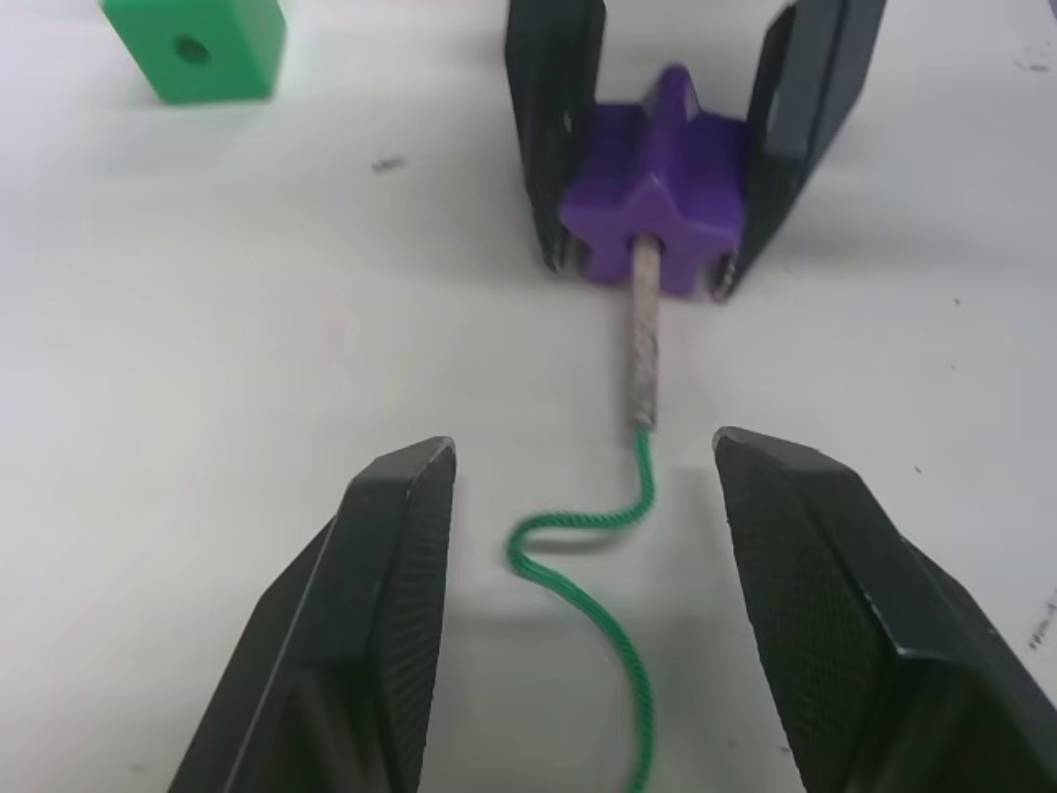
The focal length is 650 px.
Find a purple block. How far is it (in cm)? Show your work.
Location: (663, 172)
Endpoints: (581, 166), (742, 189)
Span in pixels = sqrt((742 - 581)^2 + (189 - 166)^2) = 163 px
Real span ≈ 2.9 cm
Distance = focal length * real span / span in pixels = 650 * 2.9 / 163 = 11.6 cm
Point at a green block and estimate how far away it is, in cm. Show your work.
Location: (203, 50)
Endpoints: (131, 52), (281, 52)
Span in pixels = 281 - 131 = 150 px
Real span ≈ 3.4 cm
Distance = focal length * real span / span in pixels = 650 * 3.4 / 150 = 14.7 cm
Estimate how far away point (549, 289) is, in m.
0.133
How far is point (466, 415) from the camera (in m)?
0.120
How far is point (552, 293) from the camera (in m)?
0.132
